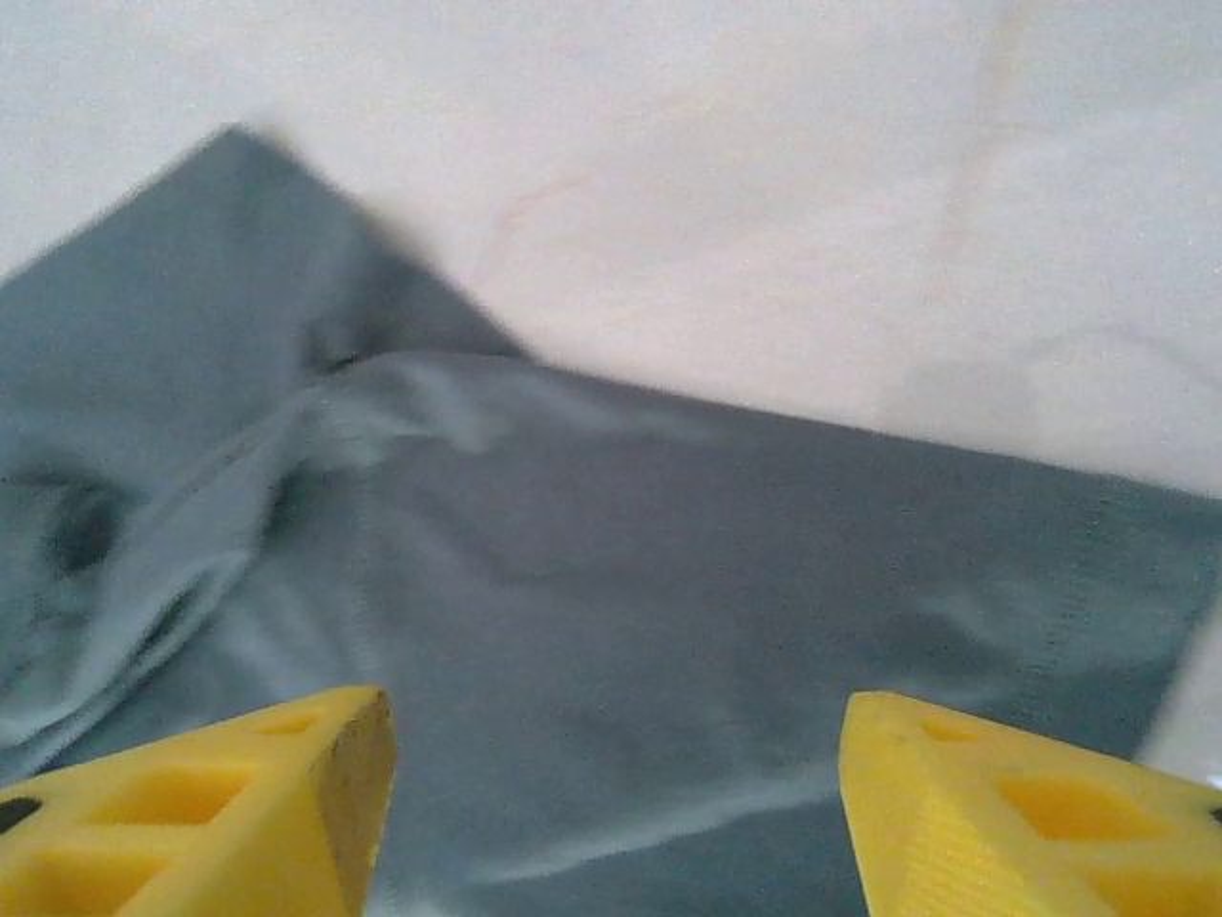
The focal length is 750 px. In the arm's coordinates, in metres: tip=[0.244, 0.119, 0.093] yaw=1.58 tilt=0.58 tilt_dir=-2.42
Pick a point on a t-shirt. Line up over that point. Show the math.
T-shirt: pixel (669, 574)
Where the gripper would land: (756, 598)
Error right in the image ≈ -0.020 m
Error up in the image ≈ 0.003 m
Image right, in the arm's axes = (cos(yaw), sin(yaw)) = (cos(1.58), sin(1.58)) = (-0.009, 1.000)
Image up, in the arm's axes = (-sin(yaw), cos(yaw)) = (-1.000, -0.009)
Move = error right · image right + error up · image up = -0.020 · (-0.009, 1.000) + 0.003 · (-1.000, -0.009) = (-0.003, -0.020) m
Goal = tip + move = (0.244, 0.119) + (-0.003, -0.020) = (0.241, 0.099) m
Length of the move = √((-0.003)² + (-0.020)²) = 0.02022 m
Lined up before moving (within 0.02 m)? 0.02022 ≥ 0.02, so no
